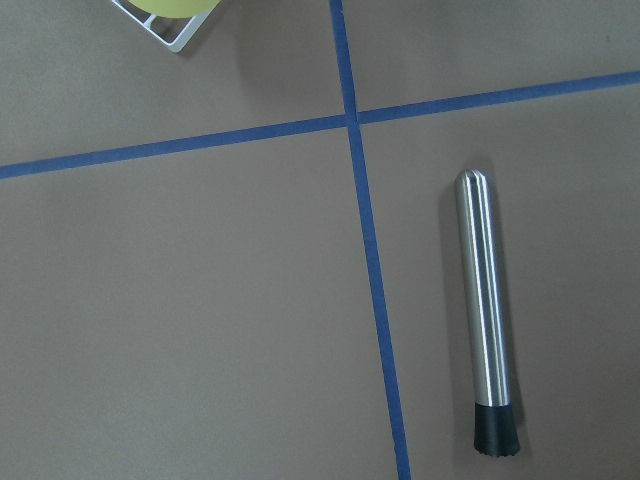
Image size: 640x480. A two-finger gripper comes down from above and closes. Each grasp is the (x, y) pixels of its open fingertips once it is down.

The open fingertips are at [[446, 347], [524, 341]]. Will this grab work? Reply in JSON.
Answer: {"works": true}

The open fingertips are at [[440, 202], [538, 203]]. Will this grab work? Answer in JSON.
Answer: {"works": false, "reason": "off_balance"}

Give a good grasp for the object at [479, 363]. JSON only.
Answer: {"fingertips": [[451, 312], [512, 307]]}

